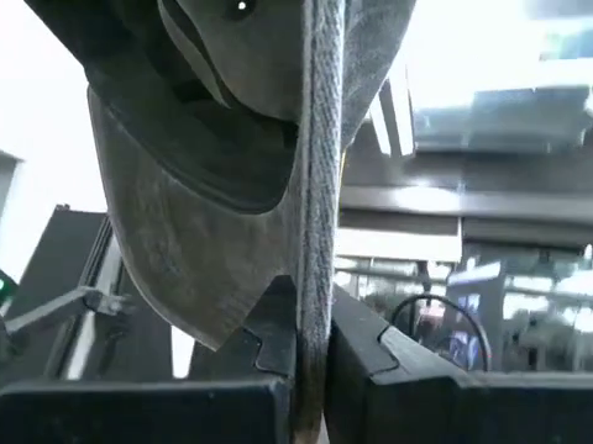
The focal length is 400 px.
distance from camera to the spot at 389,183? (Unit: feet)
11.7 feet, roughly.
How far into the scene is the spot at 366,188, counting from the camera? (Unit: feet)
Close to 11.9 feet.
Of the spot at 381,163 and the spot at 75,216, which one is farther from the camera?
the spot at 381,163
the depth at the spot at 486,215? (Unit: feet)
Maybe 11.0 feet.
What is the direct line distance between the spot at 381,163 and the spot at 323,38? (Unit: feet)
Close to 12.0 feet.
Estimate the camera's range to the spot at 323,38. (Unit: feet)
Looks like 0.2 feet.
